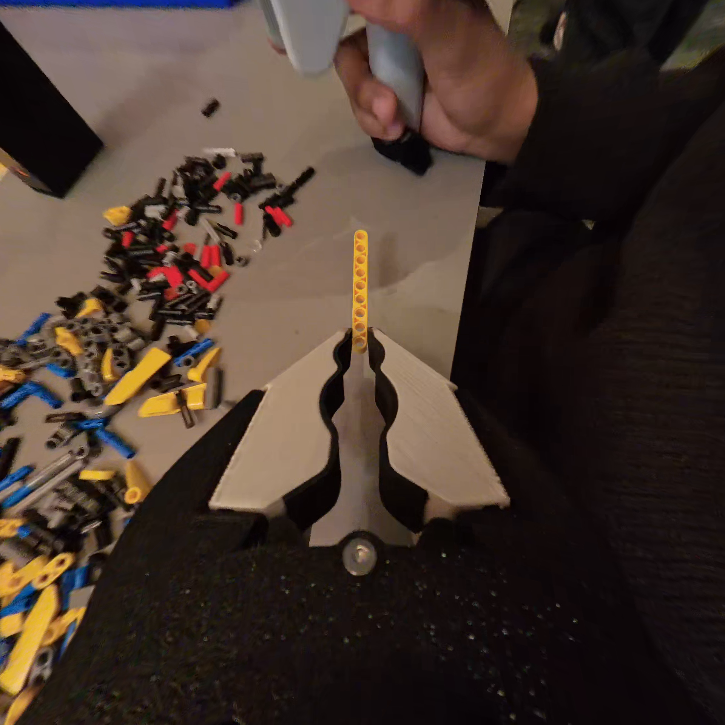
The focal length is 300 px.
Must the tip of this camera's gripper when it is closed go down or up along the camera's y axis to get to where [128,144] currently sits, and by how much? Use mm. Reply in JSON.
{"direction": "up", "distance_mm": 155}

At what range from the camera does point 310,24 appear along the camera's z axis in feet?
0.431

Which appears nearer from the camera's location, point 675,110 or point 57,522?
point 57,522

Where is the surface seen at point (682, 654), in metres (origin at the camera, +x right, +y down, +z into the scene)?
(0.119, 0.108, 0.112)

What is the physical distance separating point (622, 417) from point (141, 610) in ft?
0.578

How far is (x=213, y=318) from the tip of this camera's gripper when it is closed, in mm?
102

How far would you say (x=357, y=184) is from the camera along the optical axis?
0.221 m

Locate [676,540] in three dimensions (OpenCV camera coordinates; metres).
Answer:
(0.119, 0.068, 0.116)

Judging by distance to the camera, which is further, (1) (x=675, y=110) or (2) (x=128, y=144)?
(2) (x=128, y=144)

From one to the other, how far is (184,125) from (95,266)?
0.135 meters

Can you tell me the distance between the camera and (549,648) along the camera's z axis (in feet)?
0.138

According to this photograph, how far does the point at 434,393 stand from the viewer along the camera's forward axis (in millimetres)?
95

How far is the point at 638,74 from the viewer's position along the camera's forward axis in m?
0.189

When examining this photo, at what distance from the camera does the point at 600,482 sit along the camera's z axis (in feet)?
0.437

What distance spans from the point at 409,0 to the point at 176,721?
21.2cm

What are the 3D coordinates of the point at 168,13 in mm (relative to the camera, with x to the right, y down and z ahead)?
(-180, -326, 283)

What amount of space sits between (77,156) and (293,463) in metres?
0.299

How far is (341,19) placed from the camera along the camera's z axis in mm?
133

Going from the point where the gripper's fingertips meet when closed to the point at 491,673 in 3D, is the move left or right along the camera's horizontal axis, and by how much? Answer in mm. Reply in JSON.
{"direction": "right", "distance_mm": 17}

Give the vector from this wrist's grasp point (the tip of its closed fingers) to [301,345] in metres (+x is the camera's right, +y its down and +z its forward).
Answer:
(-0.037, 0.004, 0.033)

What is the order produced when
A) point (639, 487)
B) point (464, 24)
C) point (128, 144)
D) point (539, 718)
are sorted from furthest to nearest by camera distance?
point (128, 144) > point (464, 24) > point (639, 487) > point (539, 718)

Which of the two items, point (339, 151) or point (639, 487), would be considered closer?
point (639, 487)

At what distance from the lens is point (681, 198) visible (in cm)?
16.0

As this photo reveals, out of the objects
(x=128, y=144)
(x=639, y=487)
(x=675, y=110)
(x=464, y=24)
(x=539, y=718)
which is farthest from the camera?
(x=128, y=144)

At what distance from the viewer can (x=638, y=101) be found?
19.0 centimetres

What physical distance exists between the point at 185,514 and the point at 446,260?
0.194m

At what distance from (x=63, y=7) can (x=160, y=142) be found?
0.216 meters
